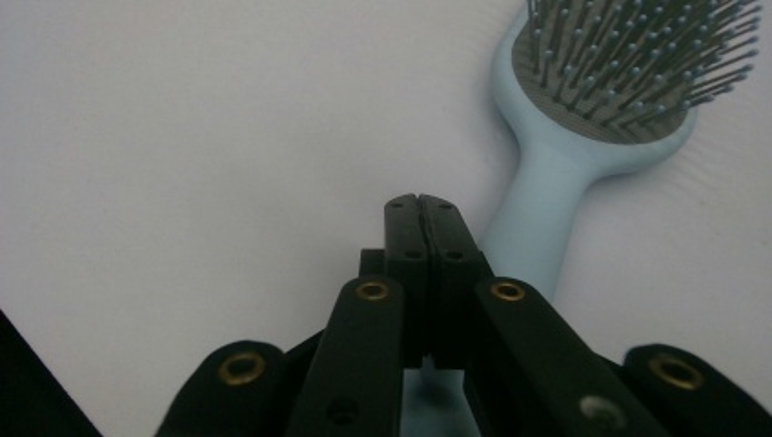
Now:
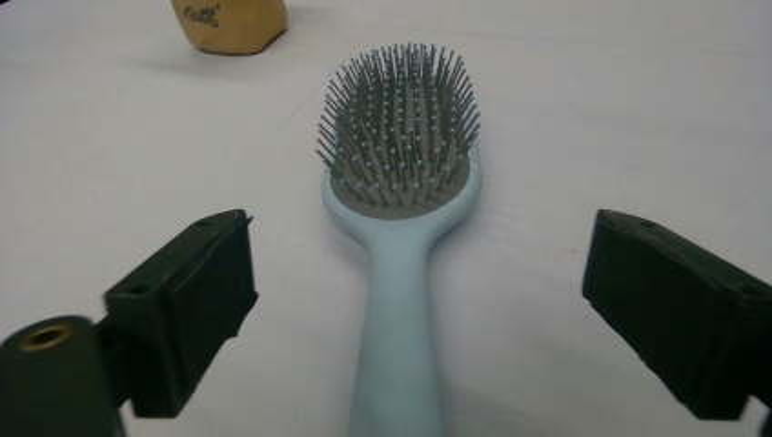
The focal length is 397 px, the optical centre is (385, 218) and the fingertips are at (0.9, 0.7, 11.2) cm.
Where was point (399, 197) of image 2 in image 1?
[596, 109]
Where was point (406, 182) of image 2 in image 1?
[620, 93]
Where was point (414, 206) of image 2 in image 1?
[602, 127]
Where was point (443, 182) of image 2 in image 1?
[650, 119]
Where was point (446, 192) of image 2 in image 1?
[649, 130]
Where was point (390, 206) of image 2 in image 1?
[575, 112]
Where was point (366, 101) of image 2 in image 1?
out of view
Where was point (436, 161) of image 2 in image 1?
[672, 84]
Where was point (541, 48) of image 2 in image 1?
out of view
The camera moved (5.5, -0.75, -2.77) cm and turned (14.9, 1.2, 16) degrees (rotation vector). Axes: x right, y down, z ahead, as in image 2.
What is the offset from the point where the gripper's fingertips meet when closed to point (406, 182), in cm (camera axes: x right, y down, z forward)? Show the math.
Match in image 1: (620, 93)
Lens distortion: small
With the camera's turn undone = (620, 93) rotated by (-14.9, -1.2, -16) degrees = (568, 146)
Shift in x = 568 - 406 = 162 px
Pixels from centre = 568 - 385 = 183 px
Depth = (focal length * move right - pixels from centre * move ahead) / shift = (397 * 5.5 - 183 * (-2.77)) / 162 = (2183.5 - (-506.91)) / 162 = 2690.41 / 162 = 16.6 cm
Right of the camera = (x - centre x) * depth / focal length = (406 - 385) * 16.6 / 397 = 0.9 cm
Down from the camera = (y - centre y) * depth / focal length = (182 - 218) * 16.6 / 397 = -1.5 cm
Offset = (right, down, depth) - fingertips = (0.9, -1.5, 16.6) - (0.9, 0.7, 11.2) = (0.0, -2.2, 5.4) cm
Is that point where the fingertips would close? no
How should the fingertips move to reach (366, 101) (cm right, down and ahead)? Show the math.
Match in image 1: out of view, so can't triangulate
Depth by eye: about 17.5 cm
Right of the camera = (x - centre x) * depth / focal length = (366 - 385) * 17.5 / 397 = -0.8 cm
Down from the camera = (y - centre y) * depth / focal length = (101 - 218) * 17.5 / 397 = -5.2 cm
Offset = (right, down, depth) - fingertips = (-0.8, -5.2, 17.5) - (0.9, 0.7, 11.2) = (-1.7, -5.9, 6.3) cm
Is that point where the fingertips would close? no
